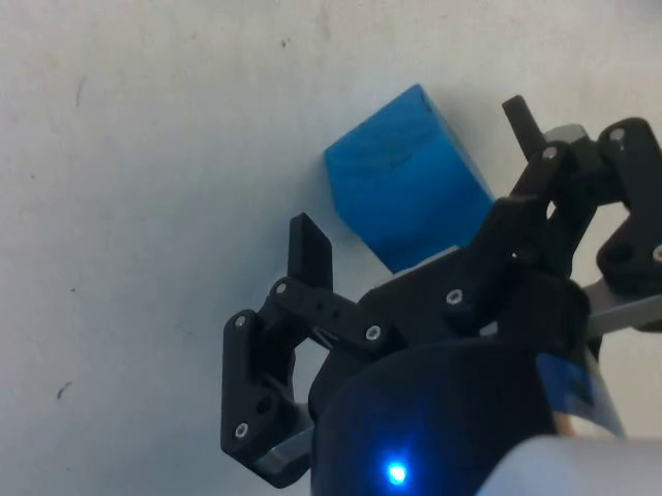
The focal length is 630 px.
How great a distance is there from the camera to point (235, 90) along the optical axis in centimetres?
25.3

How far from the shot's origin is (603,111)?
0.904 feet

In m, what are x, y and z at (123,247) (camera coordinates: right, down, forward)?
(-0.097, -0.005, 0.292)

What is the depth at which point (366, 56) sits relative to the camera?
0.25 metres

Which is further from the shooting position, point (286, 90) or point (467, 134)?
point (467, 134)

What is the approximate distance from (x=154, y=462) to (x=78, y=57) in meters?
0.25

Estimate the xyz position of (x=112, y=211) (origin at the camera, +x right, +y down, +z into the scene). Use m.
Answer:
(-0.098, -0.021, 0.280)

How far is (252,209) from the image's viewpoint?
0.29m

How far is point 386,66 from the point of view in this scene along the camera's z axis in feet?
0.83

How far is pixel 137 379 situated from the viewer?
1.127 ft

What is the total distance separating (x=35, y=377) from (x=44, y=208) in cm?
10.8

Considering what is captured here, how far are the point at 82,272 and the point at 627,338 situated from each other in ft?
0.98

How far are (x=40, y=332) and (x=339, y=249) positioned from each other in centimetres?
15.5

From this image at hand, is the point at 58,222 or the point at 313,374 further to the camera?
the point at 313,374

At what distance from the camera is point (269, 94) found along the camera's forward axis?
25.6 cm

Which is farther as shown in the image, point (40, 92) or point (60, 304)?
point (60, 304)

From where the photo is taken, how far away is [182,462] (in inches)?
15.31
